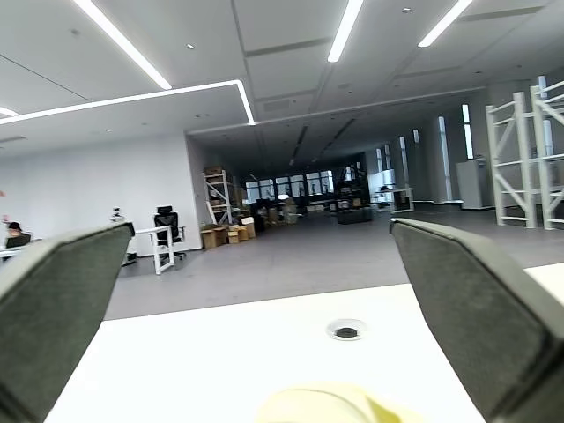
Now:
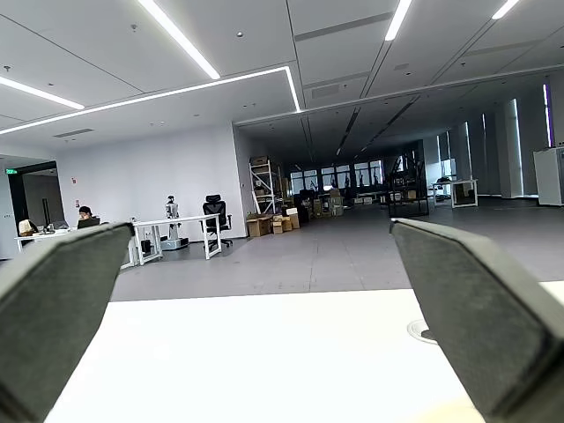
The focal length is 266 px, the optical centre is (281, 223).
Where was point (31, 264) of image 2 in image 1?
on the gripper
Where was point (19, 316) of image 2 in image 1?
on the gripper
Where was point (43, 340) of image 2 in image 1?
on the gripper
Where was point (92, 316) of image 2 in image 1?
on the gripper
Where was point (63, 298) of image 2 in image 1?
on the gripper
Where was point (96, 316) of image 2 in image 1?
on the gripper
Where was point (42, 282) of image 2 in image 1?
on the gripper
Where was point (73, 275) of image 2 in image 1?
on the gripper
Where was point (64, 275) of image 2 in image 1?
on the gripper
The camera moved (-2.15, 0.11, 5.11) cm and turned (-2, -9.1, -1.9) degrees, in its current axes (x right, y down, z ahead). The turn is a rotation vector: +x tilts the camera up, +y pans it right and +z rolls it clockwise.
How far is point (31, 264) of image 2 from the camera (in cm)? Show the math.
In image 1: it moves with the camera, so can't triangulate
Depth ≈ 5.9 cm
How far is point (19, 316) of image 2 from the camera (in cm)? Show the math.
In image 1: it moves with the camera, so can't triangulate
Depth ≈ 5.5 cm
